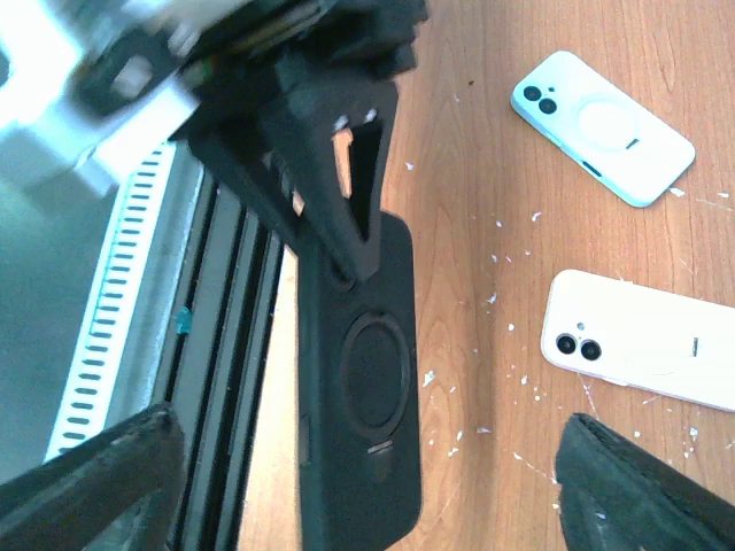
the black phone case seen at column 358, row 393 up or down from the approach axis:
down
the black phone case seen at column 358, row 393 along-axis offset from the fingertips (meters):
0.067
